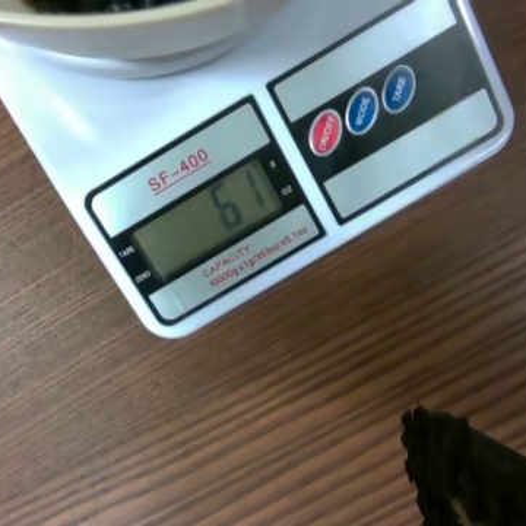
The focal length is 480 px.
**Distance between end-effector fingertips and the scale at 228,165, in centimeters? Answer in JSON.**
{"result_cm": 9.5}

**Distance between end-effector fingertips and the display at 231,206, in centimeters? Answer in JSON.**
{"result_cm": 8.9}

